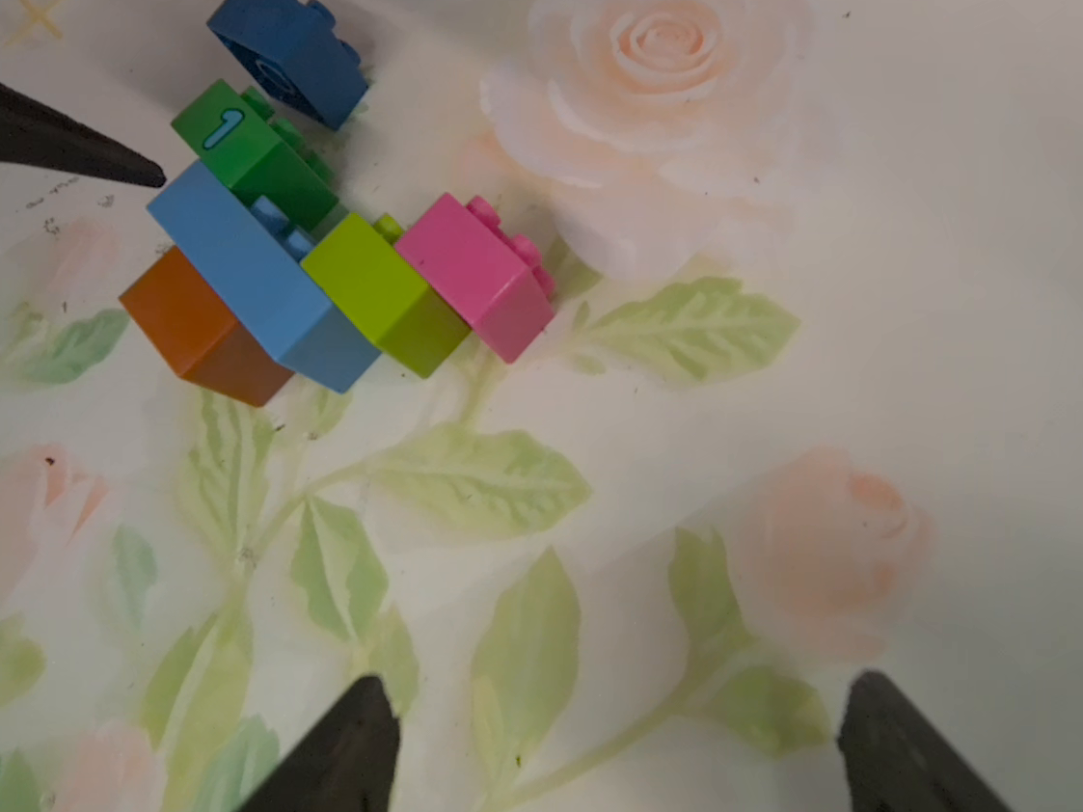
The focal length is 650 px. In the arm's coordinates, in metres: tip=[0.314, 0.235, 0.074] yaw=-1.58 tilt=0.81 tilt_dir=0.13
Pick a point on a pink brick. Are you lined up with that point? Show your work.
Pink brick: at (483, 271)
Where the gripper would land, going straight down: (659, 648)
Error right in the picture ≈ -0.041 m
Error up in the picture ≈ 0.081 m
Picture right, in the arm's axes = (cos(yaw), sin(yaw)) = (cos(-1.58), sin(-1.58)) = (-0.009, -1.000)
Picture up, in the arm's axes = (-sin(yaw), cos(yaw)) = (1.000, -0.009)
Move = error right × picture right + error up × picture up = -0.041 × (-0.009, -1.000) + 0.081 × (1.000, -0.009) = (0.081, 0.040) m
Goal = tip + move = (0.314, 0.235) + (0.081, 0.040) = (0.395, 0.275) m
Length of the move = √(0.081² + 0.040²) = 0.090 m
Lined up (within 0.02 m)? 0.090 ≥ 0.02, so no
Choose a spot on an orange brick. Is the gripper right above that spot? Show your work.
Orange brick: at (187, 323)
Where the gripper would land, going straight down: (659, 648)
Error right in the picture ≈ -0.119 m
Error up in the picture ≈ 0.071 m
Picture right, in the arm's axes = (cos(yaw), sin(yaw)) = (cos(-1.58), sin(-1.58)) = (-0.009, -1.000)
Picture up, in the arm's axes = (-sin(yaw), cos(yaw)) = (1.000, -0.009)
Move = error right × picture right + error up × picture up = -0.119 × (-0.009, -1.000) + 0.071 × (1.000, -0.009) = (0.072, 0.118) m
Goal = tip + move = (0.314, 0.235) + (0.072, 0.118) = (0.386, 0.353) m
Length of the move = √(0.072² + 0.118²) = 0.138 m
Lined up (within 0.02 m)? 0.138 ≥ 0.02, so no
